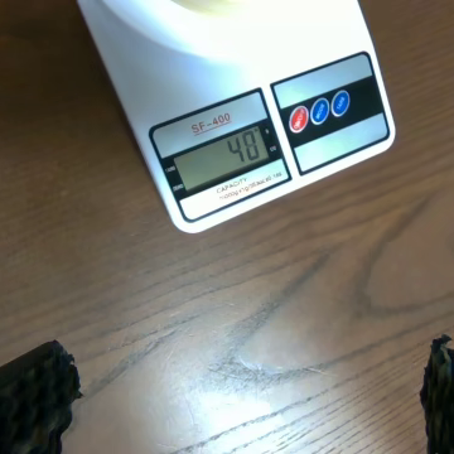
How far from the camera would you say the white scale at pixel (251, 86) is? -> approximately 22.7 centimeters
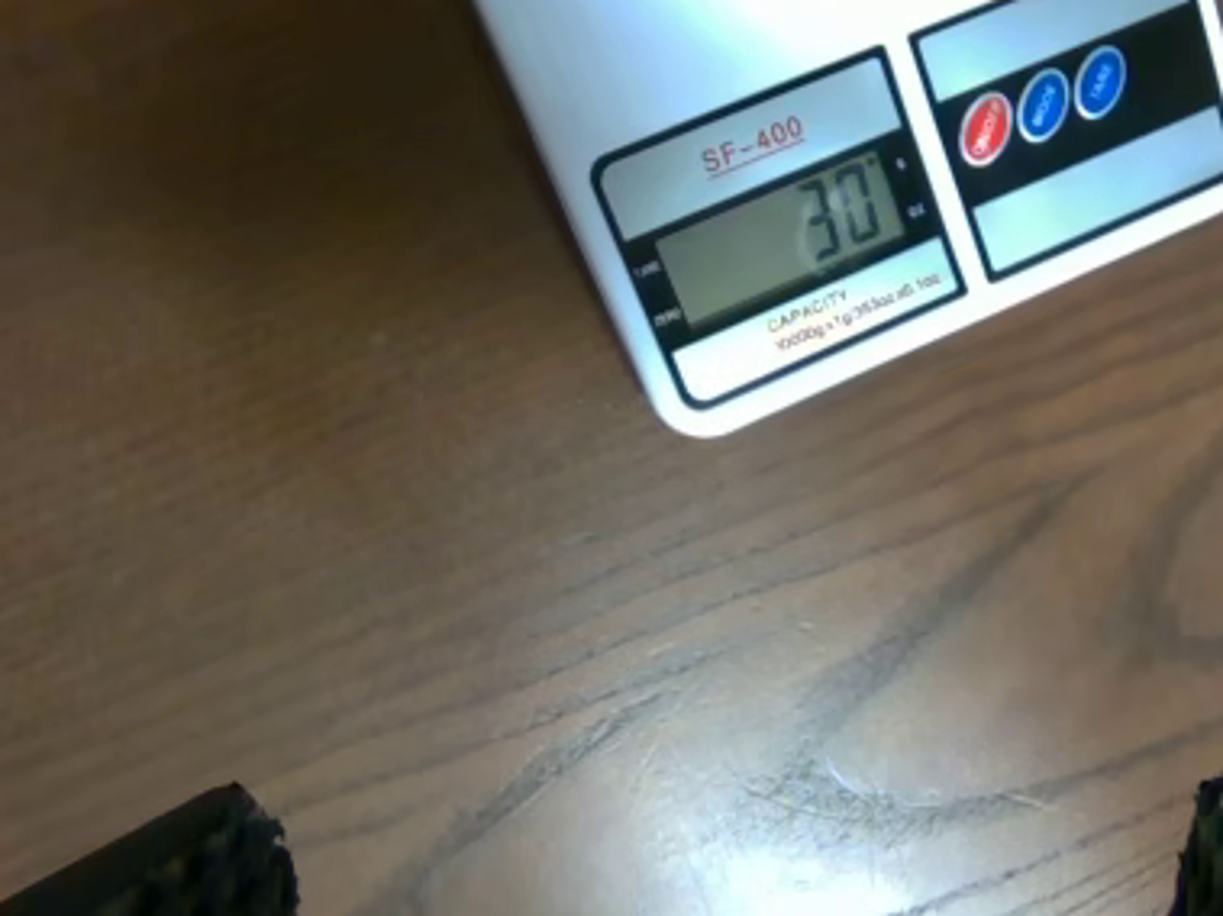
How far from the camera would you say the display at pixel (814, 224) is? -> approximately 22.2 centimeters
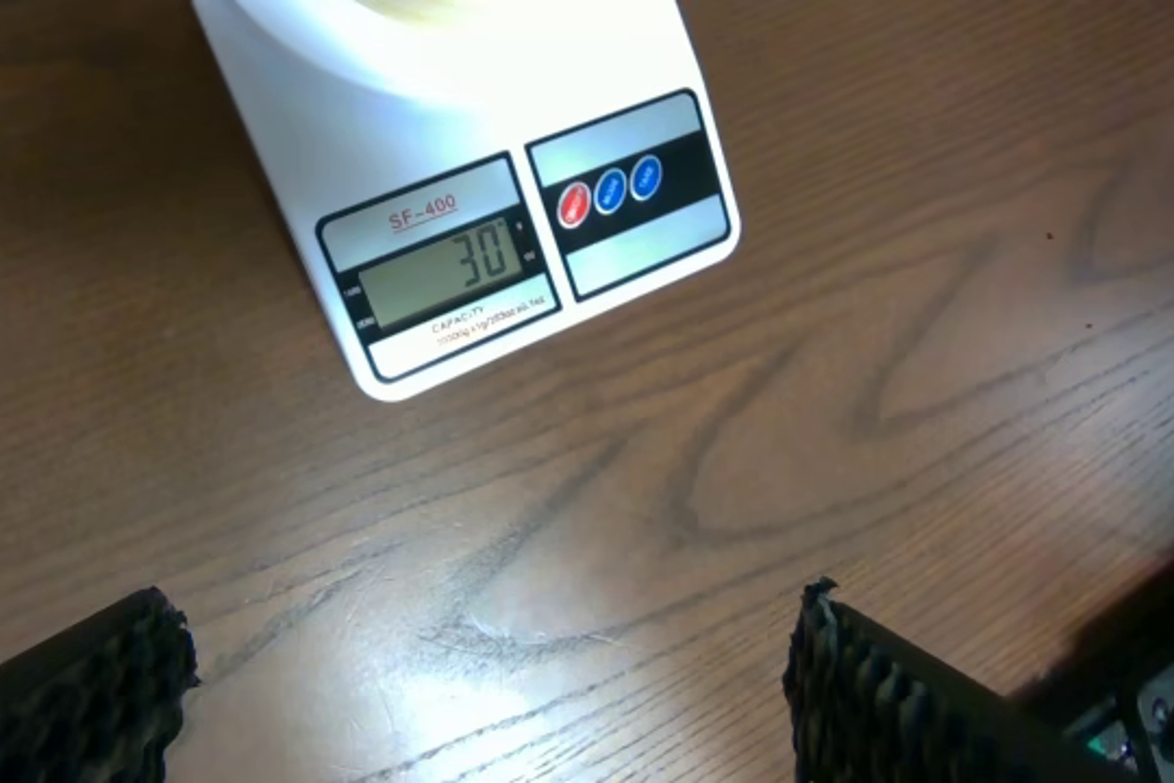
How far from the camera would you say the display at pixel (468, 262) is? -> approximately 23.0 centimeters
